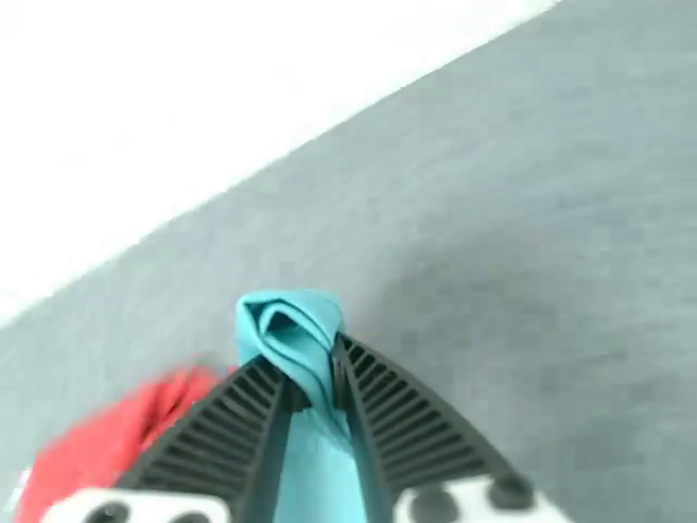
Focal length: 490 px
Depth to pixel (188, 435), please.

0.091 meters

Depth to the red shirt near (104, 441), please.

0.313 meters

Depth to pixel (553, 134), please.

0.377 meters

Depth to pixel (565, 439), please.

0.288 meters

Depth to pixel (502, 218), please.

0.360 meters

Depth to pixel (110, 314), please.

0.435 meters

